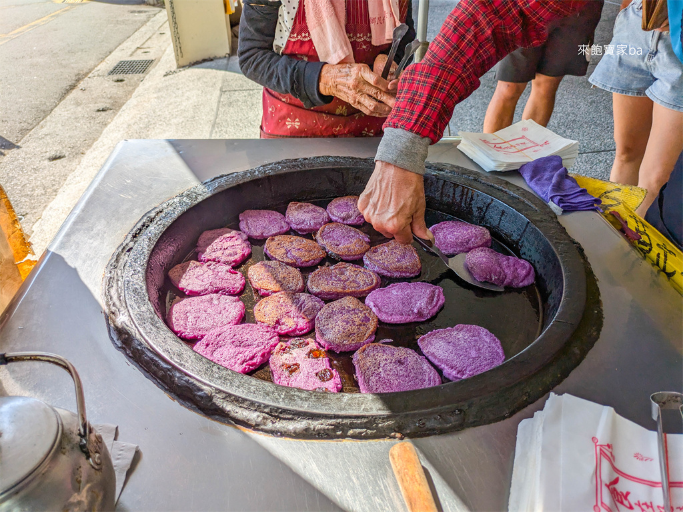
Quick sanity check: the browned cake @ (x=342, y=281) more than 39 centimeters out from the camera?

Yes.

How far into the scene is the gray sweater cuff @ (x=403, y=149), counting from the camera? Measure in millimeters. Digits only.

768

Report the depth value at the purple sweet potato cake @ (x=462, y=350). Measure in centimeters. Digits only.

71

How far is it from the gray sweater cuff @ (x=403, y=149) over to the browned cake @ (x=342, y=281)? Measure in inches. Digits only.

9

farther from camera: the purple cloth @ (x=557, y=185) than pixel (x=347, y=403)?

Yes.

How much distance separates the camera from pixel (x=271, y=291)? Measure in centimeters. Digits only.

82

